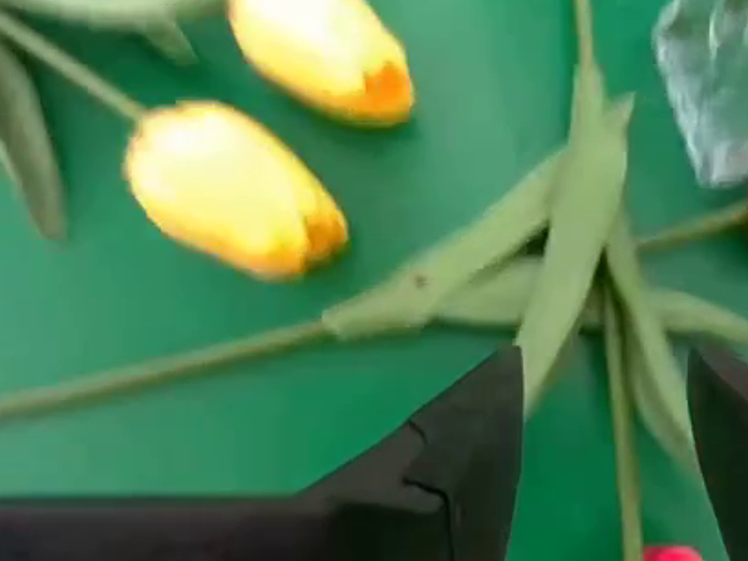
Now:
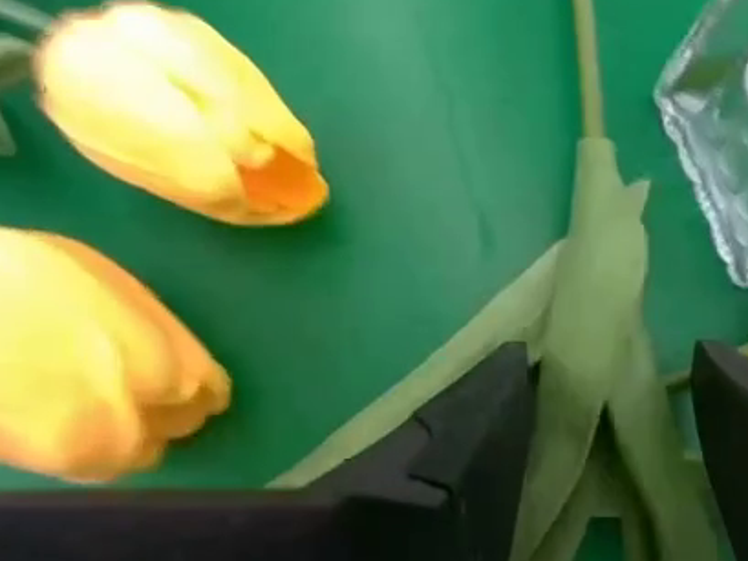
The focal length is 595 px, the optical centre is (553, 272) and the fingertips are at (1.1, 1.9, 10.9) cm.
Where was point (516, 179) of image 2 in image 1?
[536, 98]
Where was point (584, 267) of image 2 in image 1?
[581, 161]
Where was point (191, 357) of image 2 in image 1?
[328, 207]
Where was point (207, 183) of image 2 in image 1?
[343, 87]
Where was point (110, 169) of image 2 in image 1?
[269, 76]
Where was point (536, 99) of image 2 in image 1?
[551, 40]
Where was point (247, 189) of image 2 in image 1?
[368, 92]
